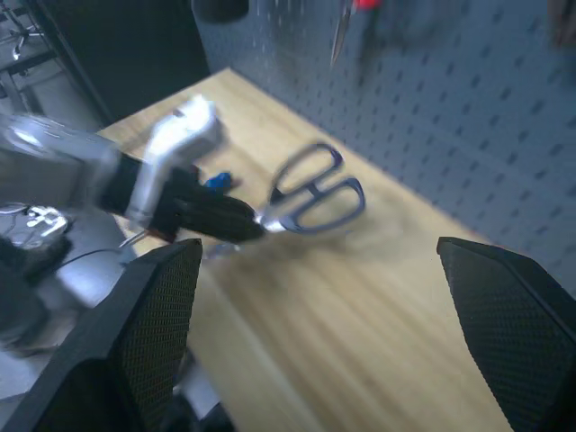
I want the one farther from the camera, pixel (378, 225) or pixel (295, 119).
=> Pixel (295, 119).
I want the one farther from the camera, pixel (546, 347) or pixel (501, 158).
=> Pixel (501, 158).
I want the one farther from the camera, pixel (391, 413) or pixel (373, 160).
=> Pixel (373, 160).
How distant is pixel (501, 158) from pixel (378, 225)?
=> 131 millimetres.
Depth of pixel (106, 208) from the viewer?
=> 268 millimetres.
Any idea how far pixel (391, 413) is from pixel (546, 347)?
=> 251 millimetres.
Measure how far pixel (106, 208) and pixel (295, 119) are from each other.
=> 314 millimetres.
